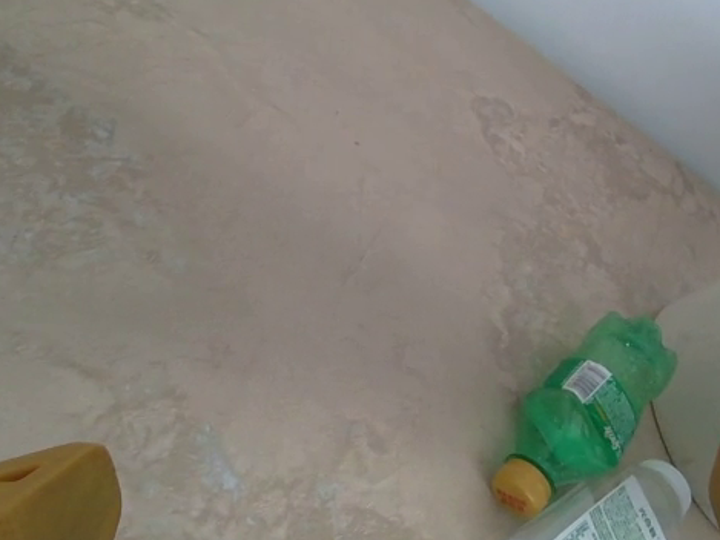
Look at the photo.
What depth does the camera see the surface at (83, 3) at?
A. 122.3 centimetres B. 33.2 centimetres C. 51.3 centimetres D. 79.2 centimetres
B
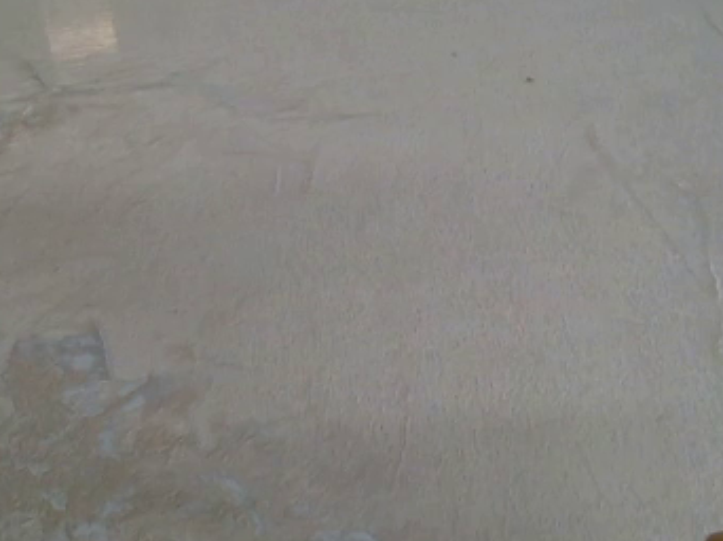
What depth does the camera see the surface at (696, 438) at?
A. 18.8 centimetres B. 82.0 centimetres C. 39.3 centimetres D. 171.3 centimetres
A
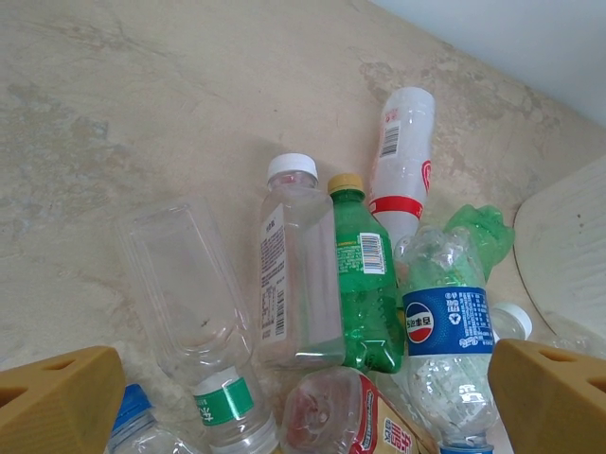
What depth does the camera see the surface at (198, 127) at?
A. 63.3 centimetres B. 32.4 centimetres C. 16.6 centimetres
B
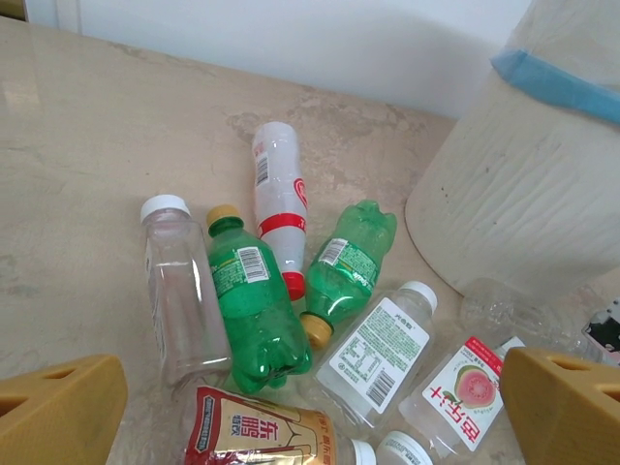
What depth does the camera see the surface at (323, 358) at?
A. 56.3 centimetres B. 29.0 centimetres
B
